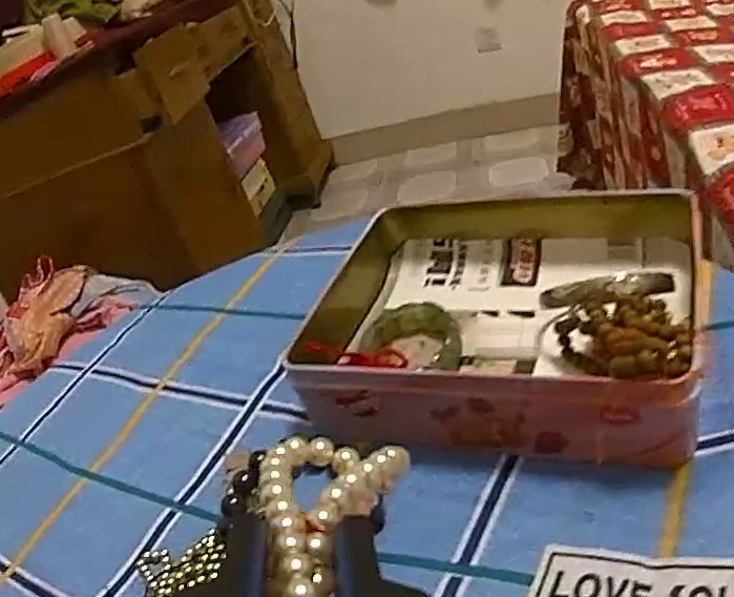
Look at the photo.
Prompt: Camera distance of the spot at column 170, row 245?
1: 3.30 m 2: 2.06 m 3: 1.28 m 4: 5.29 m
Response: 3: 1.28 m

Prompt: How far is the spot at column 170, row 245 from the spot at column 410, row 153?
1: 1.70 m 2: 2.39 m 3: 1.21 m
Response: 3: 1.21 m

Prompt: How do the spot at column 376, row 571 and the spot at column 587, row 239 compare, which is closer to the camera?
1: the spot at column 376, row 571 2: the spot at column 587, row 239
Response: 1: the spot at column 376, row 571

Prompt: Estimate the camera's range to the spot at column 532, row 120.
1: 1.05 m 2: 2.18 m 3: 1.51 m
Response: 2: 2.18 m

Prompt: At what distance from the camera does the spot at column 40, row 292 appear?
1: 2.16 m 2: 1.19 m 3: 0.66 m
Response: 2: 1.19 m

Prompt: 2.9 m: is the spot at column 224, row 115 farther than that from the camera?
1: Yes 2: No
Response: 2: No

